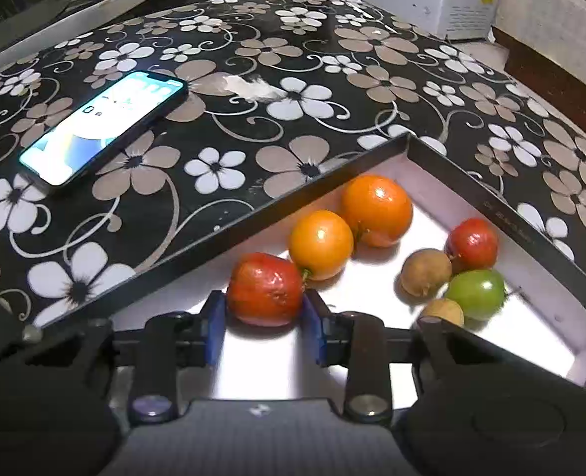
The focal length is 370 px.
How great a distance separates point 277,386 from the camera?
0.156 m

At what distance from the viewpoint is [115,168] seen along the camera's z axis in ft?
0.777

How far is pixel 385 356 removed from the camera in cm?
7.7

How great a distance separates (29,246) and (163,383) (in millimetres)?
192

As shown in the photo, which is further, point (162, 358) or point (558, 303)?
point (558, 303)

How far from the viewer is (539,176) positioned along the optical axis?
0.865 feet

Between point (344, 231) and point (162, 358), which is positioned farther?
point (344, 231)

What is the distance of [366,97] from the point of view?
30.9cm

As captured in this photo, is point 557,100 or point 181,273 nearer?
point 181,273

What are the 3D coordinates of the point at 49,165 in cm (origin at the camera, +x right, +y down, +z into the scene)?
(-17.4, -5.0, 22.0)

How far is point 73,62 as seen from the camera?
343 mm

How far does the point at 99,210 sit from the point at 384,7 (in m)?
1.922

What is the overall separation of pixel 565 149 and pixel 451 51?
199 millimetres

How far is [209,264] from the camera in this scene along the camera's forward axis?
164 mm

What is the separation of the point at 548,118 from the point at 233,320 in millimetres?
393

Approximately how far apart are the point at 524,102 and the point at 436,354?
15.46 inches

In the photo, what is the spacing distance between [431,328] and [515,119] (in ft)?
1.086

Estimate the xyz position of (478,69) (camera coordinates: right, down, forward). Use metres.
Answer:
(0.231, -0.198, 0.375)

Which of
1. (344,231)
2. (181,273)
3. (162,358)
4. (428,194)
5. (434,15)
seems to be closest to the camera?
(162,358)

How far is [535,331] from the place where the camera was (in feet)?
0.574

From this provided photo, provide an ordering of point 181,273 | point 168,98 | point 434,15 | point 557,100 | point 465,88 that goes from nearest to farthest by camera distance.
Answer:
point 181,273 → point 168,98 → point 465,88 → point 557,100 → point 434,15

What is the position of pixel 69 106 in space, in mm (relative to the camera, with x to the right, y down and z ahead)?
(-209, -122, 285)

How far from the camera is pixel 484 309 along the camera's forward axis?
0.162 m
